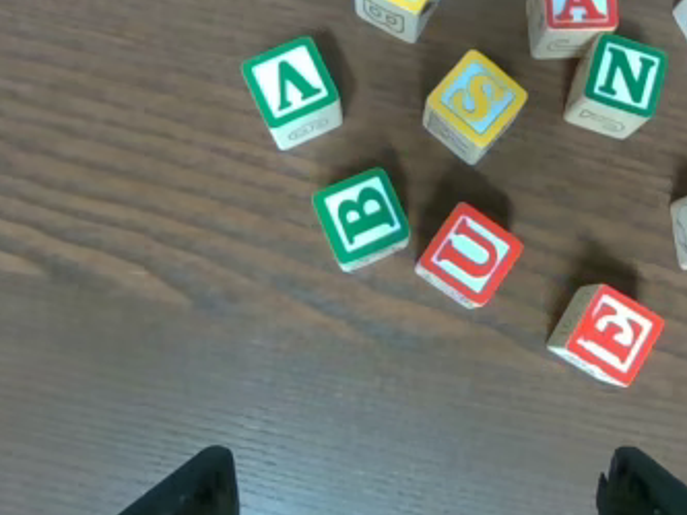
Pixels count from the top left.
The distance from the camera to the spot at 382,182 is 26 centimetres.
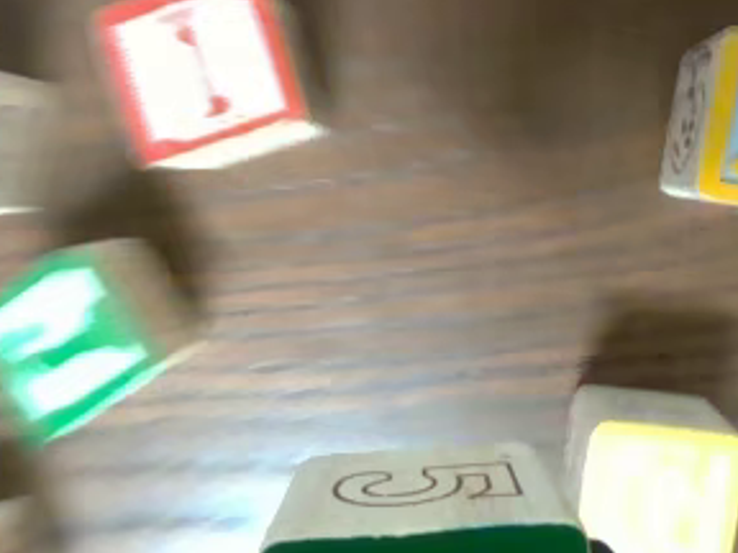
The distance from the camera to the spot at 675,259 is 18 centimetres.
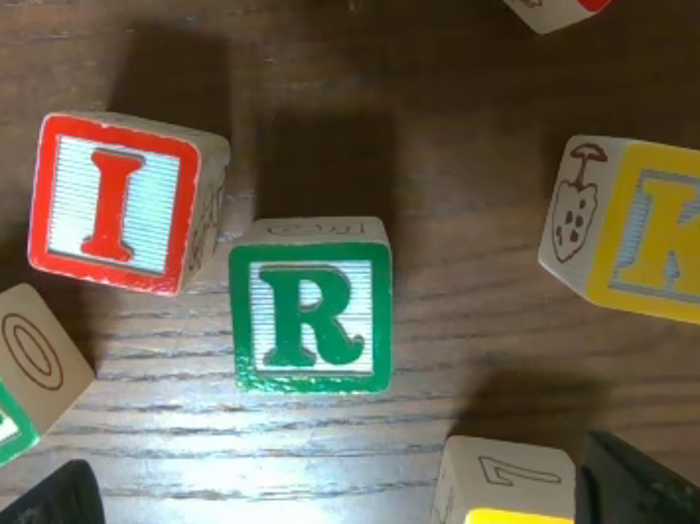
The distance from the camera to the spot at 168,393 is 16 centimetres.
